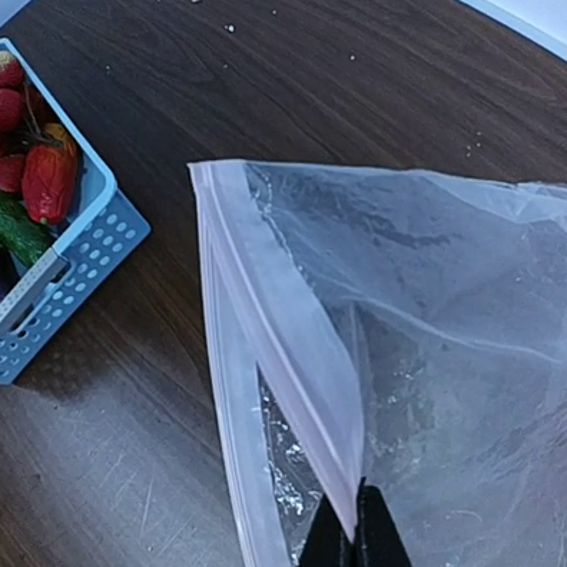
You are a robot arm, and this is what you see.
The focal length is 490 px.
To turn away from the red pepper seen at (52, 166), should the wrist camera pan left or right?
right
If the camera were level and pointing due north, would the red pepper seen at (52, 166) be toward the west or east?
west
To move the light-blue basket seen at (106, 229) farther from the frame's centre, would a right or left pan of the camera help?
right
